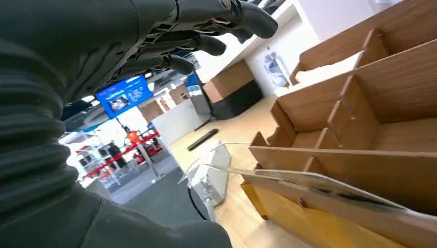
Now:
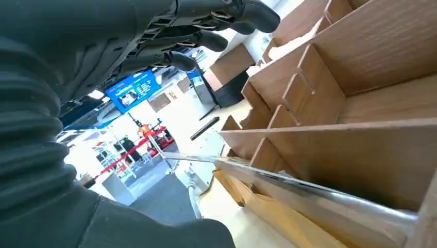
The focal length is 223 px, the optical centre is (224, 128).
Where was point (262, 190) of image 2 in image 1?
[312, 205]
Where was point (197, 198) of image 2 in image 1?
[212, 209]
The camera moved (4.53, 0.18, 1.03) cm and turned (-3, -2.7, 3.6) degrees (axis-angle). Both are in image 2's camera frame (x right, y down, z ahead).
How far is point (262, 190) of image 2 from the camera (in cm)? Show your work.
In image 1: (312, 205)
Lens distortion: small
Corrected for the turn = (312, 205) rotated by (3, 2.7, -3.6) degrees = (327, 188)
Disparity in x = 327 − 262 = 65 px
Pixels from centre = 327 − 224 = 103 px
Depth = (focal length × move right − pixels from centre × move ahead) ÷ disparity = (223 × 4.53 − 103 × 1.03) ÷ 65 = (1010.19 − 106.09) ÷ 65 = 904.1 ÷ 65 = 13.9 cm
